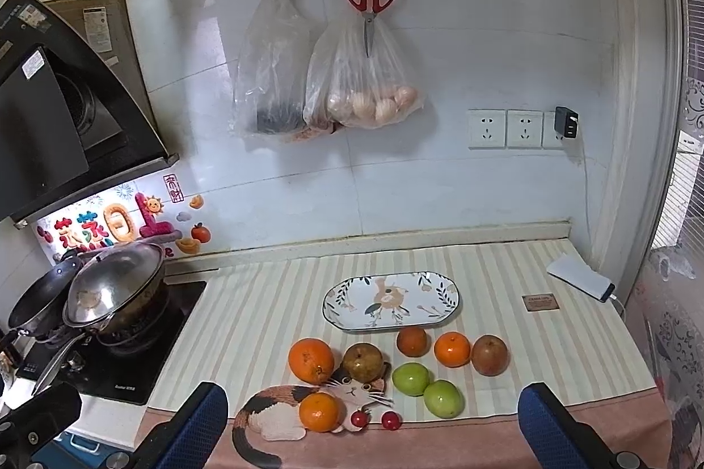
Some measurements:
Question: What does the brown pear measure across, in mm?
Answer: 65

Question: How far is the mandarin from me, looking through this camera, in mm?
Answer: 568

Question: Based on this photo, what's the distance between the brown pear at (x=362, y=362) and the oval patterned plate at (x=391, y=300), in mm?
Answer: 202

Question: Is the brown pear farther from the camera than the striped cloth, or is it the other way around?
Answer: striped cloth

Question: How broad is the mandarin, in mm?
Answer: 63

Question: Tell me how far into the scene the small reddish-orange fruit sits, measured from the camera. I need it in mm.
Answer: 597

Question: Nearer to camera: the oval patterned plate, or the red-brown apple?
Answer: red-brown apple

